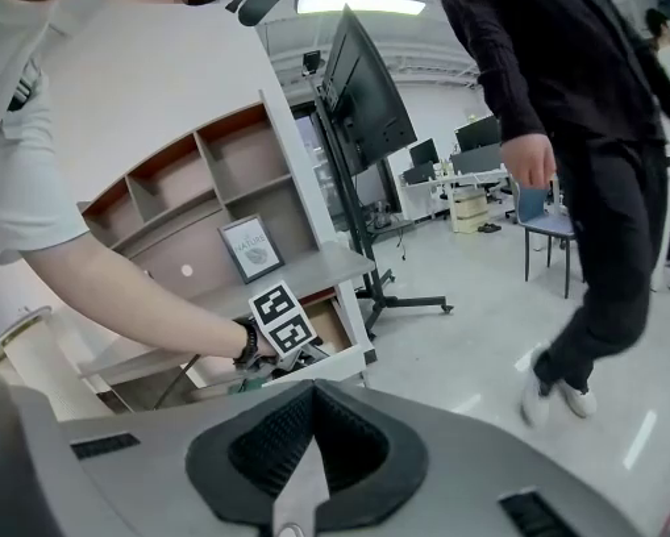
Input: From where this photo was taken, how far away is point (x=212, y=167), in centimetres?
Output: Somewhere near 58.8 cm.
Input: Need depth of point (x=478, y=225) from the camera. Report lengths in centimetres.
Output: 250.6 cm or so.
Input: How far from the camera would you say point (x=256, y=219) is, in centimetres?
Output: Approximately 64.8 cm.
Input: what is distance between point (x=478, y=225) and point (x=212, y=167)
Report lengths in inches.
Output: Roughly 122.6 in in a straight line.
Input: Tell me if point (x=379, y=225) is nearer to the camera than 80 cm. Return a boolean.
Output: false
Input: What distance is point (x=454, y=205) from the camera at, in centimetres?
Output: Somewhere near 256.4 cm.
